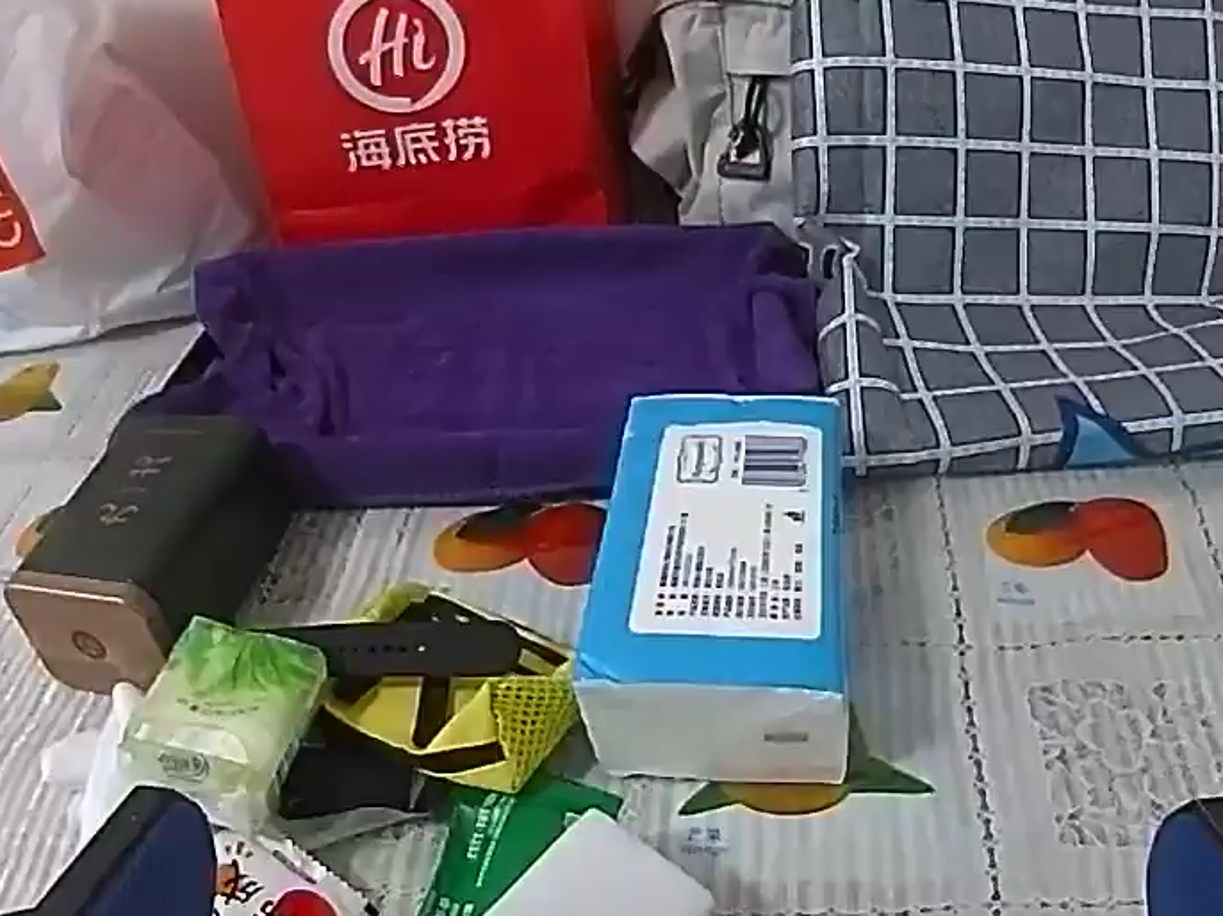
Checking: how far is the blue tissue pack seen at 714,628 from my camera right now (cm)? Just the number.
36.1
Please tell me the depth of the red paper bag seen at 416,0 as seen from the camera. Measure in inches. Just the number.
22.8
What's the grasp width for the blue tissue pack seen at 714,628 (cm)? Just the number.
8.8
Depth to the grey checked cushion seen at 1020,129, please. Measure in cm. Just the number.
55.9
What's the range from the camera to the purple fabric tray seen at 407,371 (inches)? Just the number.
23.2
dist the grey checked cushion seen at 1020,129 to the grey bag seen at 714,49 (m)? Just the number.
0.186
